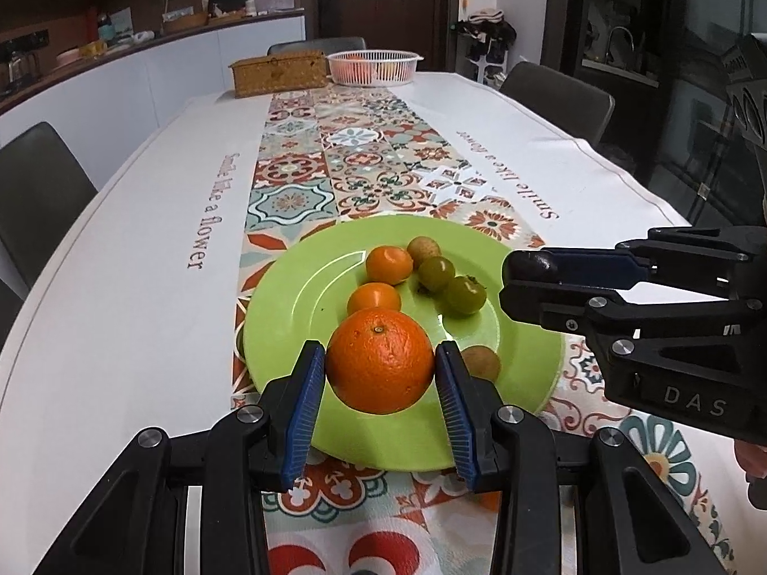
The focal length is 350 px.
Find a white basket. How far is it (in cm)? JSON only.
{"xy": [369, 67], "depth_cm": 79.5}
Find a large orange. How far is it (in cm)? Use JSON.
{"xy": [378, 352], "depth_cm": 10.8}
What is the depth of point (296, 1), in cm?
150.8
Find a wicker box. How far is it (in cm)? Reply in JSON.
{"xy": [297, 70], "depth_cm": 78.5}
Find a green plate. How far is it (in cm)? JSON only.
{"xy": [300, 299], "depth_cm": 24.4}
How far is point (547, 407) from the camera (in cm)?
18.7
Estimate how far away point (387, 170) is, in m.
0.43
